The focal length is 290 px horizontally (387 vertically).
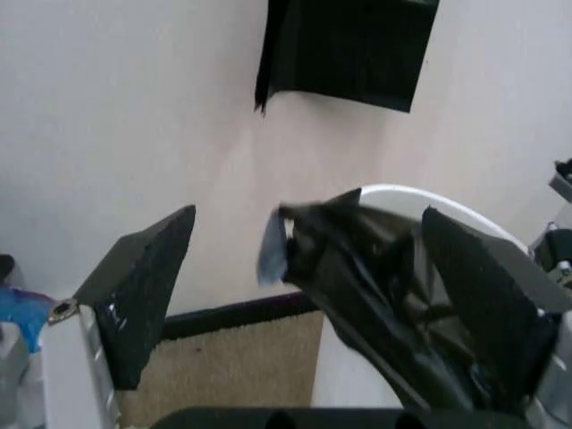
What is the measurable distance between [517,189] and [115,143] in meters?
0.98

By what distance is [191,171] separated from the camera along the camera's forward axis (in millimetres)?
491

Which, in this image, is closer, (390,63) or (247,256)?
(390,63)

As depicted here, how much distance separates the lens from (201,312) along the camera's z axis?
62.1 centimetres

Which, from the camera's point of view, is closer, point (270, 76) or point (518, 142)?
point (270, 76)

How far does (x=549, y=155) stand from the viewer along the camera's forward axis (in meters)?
0.77

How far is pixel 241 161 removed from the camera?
51.0cm

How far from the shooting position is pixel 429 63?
0.55 meters

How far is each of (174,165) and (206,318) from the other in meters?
0.27

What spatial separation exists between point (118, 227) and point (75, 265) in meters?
0.10

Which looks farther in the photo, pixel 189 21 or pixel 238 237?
pixel 238 237

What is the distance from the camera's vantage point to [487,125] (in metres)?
0.66

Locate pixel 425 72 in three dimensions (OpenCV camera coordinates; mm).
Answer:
(271, -207, 553)

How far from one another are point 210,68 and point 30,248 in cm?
36.9

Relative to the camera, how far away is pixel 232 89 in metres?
0.45

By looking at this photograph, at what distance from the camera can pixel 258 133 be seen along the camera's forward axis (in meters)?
0.50

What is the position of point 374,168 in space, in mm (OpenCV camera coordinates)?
(189, -76, 611)

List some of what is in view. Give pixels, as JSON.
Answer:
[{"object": "bag", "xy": [375, 296]}]
